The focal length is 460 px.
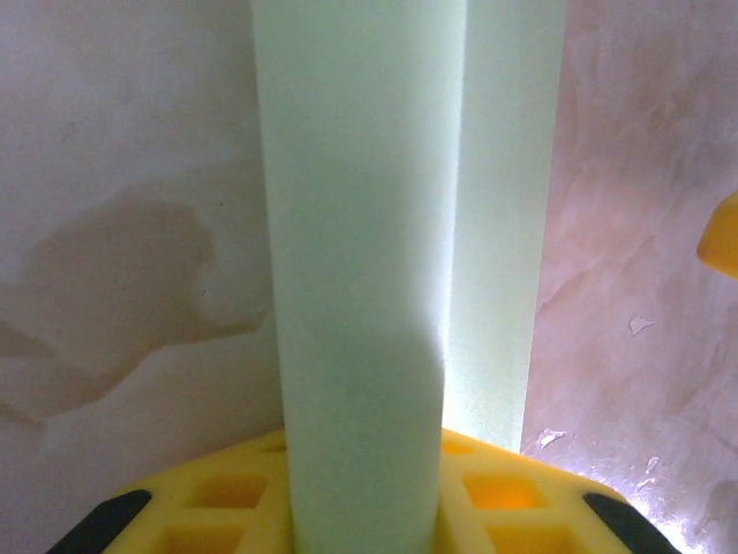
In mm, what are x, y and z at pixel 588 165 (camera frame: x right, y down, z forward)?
(62, -31, 122)

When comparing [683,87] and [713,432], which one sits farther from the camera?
[713,432]

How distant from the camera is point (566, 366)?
0.137m

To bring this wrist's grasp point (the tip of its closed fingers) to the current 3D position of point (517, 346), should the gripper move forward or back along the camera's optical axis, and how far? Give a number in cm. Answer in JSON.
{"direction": "forward", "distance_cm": 2.7}

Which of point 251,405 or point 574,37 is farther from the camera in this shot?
point 574,37

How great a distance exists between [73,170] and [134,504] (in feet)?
0.152

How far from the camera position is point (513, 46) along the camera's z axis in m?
0.098

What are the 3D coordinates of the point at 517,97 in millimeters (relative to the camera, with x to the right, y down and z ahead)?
(35, -41, 102)

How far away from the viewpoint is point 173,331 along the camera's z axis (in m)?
0.074

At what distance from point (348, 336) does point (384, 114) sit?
0.079 feet

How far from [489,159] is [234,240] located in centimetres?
5.9

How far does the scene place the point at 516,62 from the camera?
3.92 inches

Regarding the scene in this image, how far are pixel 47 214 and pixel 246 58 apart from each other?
0.121 ft

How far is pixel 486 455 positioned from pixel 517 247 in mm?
55

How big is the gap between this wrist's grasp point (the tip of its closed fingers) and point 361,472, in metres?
0.039

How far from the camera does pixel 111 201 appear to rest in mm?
65

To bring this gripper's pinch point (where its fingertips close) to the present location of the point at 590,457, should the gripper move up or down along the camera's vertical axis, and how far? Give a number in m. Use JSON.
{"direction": "down", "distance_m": 0.028}

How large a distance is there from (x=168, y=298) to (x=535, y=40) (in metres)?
0.095

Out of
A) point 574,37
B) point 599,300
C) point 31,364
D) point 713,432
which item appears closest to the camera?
point 31,364

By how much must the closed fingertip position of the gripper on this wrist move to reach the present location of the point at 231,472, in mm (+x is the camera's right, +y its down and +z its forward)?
(-21, -4, -23)

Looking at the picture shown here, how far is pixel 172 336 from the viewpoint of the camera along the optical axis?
74mm

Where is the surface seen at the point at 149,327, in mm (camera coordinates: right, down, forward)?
(-34, 7, 71)

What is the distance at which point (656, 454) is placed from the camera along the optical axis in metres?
0.187

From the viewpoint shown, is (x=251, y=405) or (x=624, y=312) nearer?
(x=251, y=405)

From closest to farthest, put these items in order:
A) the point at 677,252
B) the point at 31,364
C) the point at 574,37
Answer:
1. the point at 31,364
2. the point at 574,37
3. the point at 677,252

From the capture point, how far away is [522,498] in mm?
70

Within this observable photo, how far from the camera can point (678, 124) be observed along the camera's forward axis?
0.466 feet
